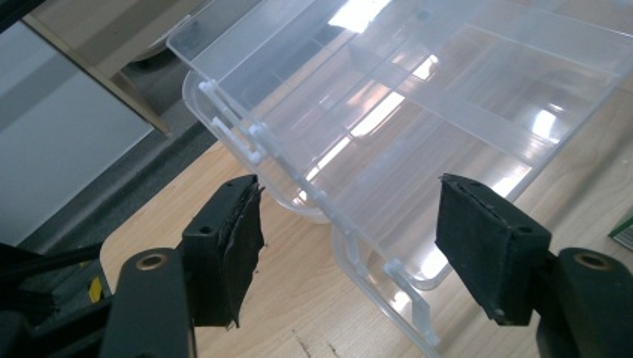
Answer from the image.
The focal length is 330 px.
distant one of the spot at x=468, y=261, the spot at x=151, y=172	the spot at x=151, y=172
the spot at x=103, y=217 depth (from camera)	130.7 cm
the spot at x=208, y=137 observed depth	133.5 cm
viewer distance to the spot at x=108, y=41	110.4 cm
